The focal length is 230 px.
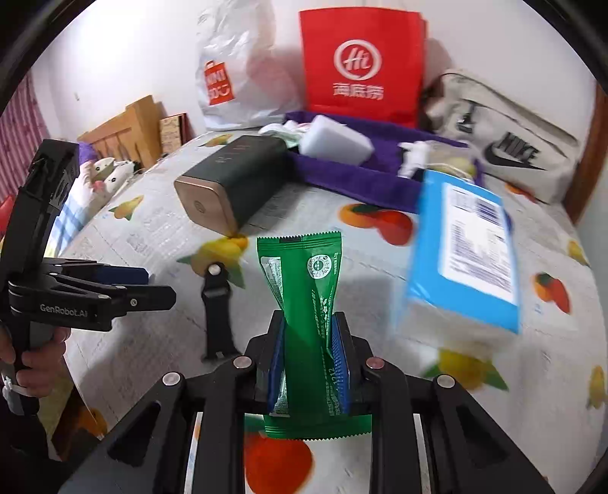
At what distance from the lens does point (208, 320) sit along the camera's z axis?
0.573ft

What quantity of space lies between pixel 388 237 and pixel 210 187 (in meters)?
0.178

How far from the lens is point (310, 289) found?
0.128 m

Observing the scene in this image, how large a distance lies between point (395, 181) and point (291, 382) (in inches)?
8.55

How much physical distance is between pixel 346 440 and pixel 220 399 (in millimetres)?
105

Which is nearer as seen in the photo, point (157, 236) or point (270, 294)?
point (270, 294)

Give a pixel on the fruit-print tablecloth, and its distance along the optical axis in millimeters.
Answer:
(144, 235), 249 millimeters

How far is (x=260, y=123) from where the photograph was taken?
428mm

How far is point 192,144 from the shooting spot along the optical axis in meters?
0.445

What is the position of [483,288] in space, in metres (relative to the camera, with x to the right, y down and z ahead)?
(0.109, 0.019, 0.116)

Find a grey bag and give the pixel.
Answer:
(505, 144)

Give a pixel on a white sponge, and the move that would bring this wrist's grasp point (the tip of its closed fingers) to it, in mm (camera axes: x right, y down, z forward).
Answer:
(334,140), offset (29, -173, 118)

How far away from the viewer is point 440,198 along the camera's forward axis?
170mm

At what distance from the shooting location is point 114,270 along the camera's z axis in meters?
0.166

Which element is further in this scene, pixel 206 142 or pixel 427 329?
pixel 206 142

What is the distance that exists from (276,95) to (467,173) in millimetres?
381

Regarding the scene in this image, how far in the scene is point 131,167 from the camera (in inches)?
34.69

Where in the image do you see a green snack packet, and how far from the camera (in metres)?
[304,288], 0.128 metres

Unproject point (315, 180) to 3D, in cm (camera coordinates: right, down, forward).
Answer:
(0.8, -9.3, 27.2)

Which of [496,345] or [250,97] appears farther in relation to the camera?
[250,97]

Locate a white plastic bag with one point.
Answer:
[235,76]

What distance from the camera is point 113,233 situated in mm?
261

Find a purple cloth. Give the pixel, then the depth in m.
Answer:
(360,174), 0.243 m
